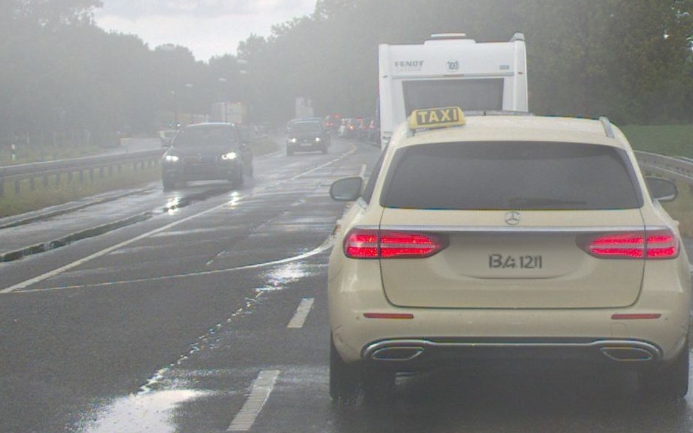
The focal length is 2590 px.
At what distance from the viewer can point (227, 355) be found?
16.1 meters

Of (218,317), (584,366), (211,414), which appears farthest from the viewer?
(218,317)

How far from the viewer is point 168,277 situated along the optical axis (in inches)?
968

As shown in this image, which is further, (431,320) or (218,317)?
(218,317)

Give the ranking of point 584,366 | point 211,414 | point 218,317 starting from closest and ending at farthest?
point 584,366, point 211,414, point 218,317

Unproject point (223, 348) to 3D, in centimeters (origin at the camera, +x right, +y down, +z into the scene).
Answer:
(-80, 85, 1690)

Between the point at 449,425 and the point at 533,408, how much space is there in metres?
0.41

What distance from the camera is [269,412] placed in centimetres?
1250

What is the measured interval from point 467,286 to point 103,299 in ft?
31.1

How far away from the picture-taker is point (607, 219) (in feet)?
40.4

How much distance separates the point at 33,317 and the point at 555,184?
8448mm

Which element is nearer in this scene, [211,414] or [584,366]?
[584,366]

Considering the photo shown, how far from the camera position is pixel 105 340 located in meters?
17.4

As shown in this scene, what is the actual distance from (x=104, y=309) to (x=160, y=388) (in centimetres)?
608

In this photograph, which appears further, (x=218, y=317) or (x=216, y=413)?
(x=218, y=317)

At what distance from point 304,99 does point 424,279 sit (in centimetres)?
103

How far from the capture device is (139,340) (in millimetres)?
17453

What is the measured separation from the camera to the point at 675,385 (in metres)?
12.3

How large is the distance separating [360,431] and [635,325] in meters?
1.45

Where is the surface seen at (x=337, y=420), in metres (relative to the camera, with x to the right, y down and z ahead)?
(-0.04, 0.98, 12.58)

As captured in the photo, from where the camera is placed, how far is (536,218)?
12.3m

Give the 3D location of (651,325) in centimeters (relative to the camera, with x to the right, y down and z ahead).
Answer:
(143, 51, 1218)

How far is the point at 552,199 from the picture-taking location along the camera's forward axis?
1225 centimetres
